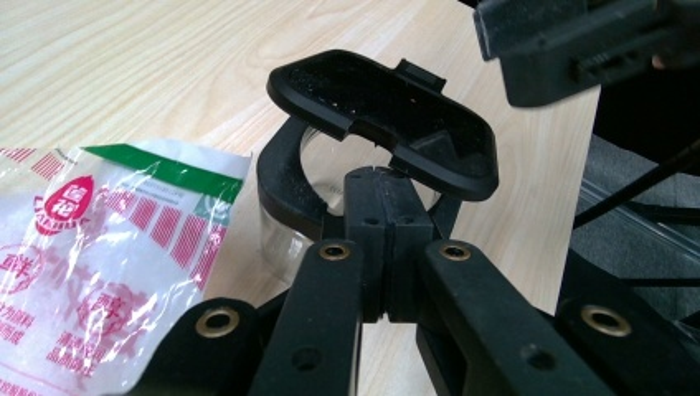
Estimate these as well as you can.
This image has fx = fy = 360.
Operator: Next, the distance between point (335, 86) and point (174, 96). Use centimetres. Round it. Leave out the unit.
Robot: 16
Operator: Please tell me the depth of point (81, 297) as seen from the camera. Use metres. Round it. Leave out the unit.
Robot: 0.14
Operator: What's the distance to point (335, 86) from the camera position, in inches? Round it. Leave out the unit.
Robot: 5
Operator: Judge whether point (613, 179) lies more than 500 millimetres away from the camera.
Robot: yes
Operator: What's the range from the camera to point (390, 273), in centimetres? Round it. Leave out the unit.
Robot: 8
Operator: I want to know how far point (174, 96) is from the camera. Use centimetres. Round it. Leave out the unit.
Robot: 24
